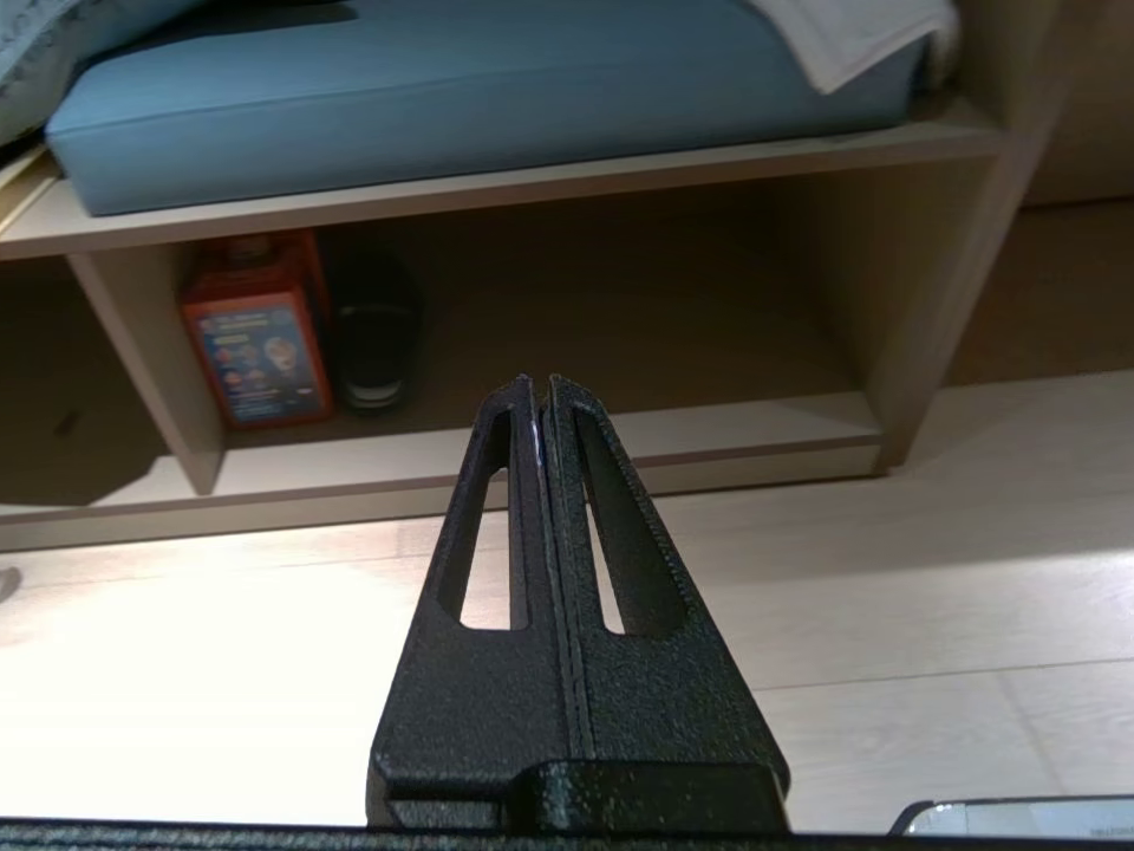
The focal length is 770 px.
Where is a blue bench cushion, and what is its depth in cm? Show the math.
Location: (304, 98)
Opposite edges: (49, 124), (784, 42)
Span in pixels = sqrt((784 - 49)^2 + (124 - 42)^2) = 740 px
True span: about 59.6 cm
Depth = focal length * true span / span in pixels = 770 * 59.6 / 740 = 62.0 cm
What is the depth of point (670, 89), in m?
0.62
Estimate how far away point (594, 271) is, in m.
1.15
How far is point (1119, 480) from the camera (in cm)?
88.9
